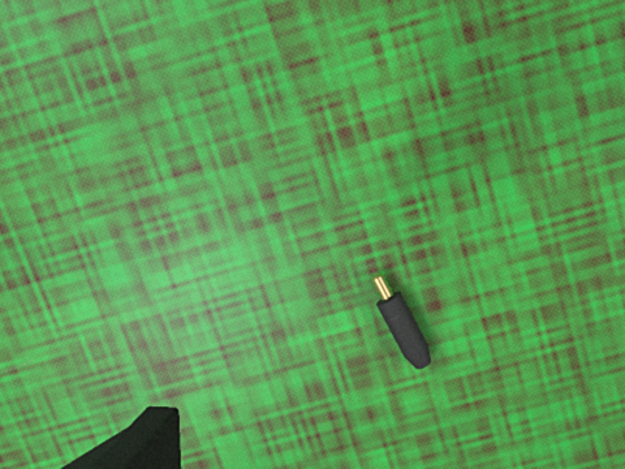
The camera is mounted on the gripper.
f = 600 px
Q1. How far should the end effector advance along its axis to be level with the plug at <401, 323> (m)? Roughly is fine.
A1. 0.12m

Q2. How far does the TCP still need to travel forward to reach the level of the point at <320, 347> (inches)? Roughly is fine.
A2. 5in

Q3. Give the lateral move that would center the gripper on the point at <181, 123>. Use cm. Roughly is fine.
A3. left by 9cm

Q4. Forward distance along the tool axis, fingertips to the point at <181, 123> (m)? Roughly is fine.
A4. 0.13m

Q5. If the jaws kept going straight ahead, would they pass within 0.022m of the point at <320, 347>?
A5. no

